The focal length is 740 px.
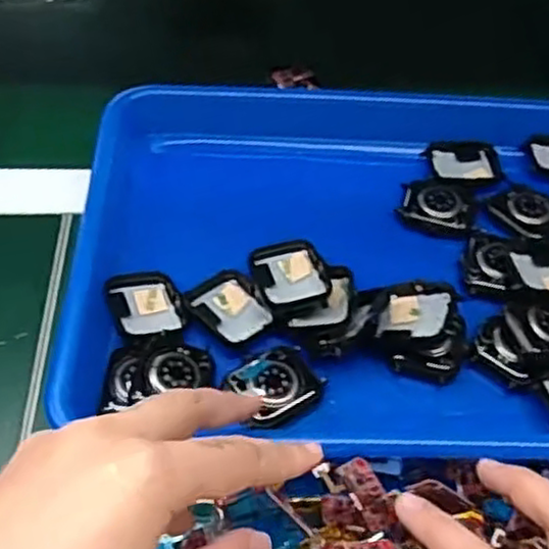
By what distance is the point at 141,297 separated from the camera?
0.386 metres

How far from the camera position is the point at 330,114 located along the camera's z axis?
487 mm

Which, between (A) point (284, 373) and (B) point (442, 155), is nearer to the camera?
(A) point (284, 373)

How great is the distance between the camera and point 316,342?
369 mm

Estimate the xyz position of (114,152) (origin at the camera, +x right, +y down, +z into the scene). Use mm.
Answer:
(-93, -70, 426)

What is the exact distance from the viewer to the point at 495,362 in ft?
1.205

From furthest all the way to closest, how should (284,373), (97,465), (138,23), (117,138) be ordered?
(138,23) > (117,138) > (284,373) > (97,465)

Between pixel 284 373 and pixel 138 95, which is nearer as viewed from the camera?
pixel 284 373

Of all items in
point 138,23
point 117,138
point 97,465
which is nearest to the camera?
point 97,465

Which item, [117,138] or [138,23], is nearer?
[117,138]

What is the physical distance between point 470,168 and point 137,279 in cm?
21.9

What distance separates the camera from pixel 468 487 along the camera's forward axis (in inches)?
12.87

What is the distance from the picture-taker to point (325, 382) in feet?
1.170

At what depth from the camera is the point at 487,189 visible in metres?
0.442

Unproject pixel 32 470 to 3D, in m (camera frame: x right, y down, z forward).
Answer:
(-0.071, 0.057, 0.212)

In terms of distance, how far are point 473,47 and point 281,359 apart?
126.2 cm

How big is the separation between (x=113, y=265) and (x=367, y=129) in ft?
0.648

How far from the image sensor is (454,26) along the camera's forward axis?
1415 mm

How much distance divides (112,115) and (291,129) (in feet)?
0.390

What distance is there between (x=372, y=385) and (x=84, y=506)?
0.192 m

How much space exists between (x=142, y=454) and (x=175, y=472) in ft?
0.039

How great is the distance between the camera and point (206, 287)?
1.275ft

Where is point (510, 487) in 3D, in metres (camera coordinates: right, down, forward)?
(0.094, 0.085, 0.298)
